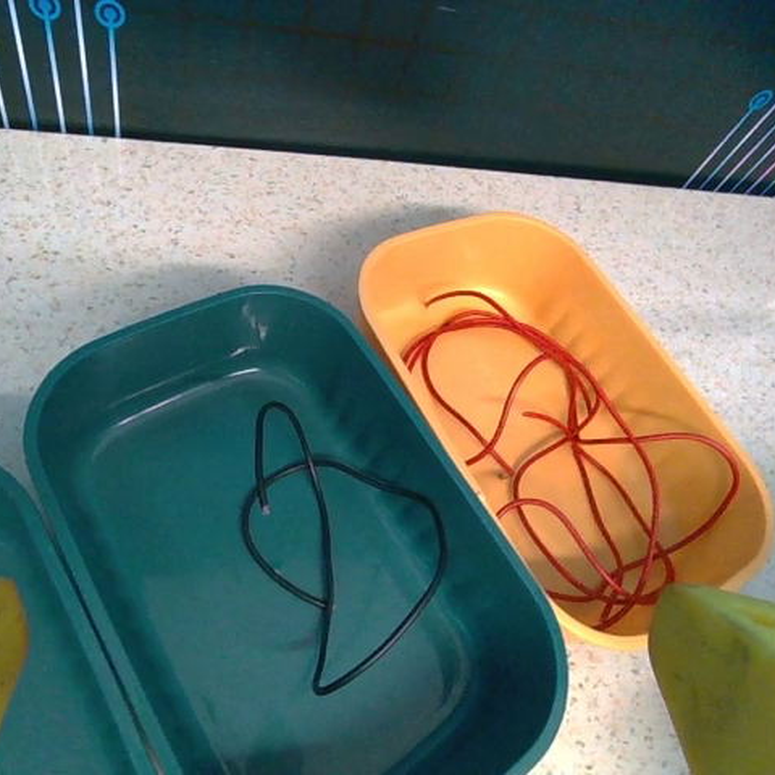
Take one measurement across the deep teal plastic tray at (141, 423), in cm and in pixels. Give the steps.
Physical span ≈ 16.4 cm
Edges: (107, 649), (465, 485)
Span in pixels = √((465 − 107)² + (649 − 485)²) = 394 px
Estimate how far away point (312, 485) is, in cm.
34.1
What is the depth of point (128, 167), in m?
0.43
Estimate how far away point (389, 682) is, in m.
0.30
